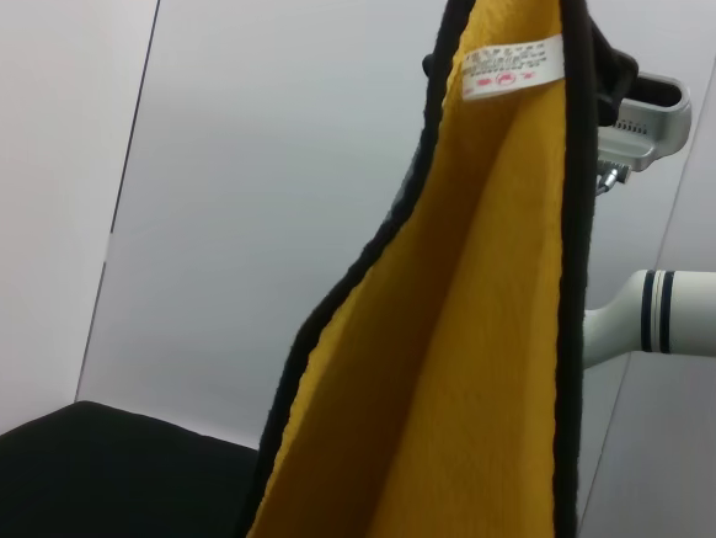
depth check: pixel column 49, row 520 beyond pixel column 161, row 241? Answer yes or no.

no

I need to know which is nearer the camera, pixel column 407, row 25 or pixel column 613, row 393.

pixel column 407, row 25

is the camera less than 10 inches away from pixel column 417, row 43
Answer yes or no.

no

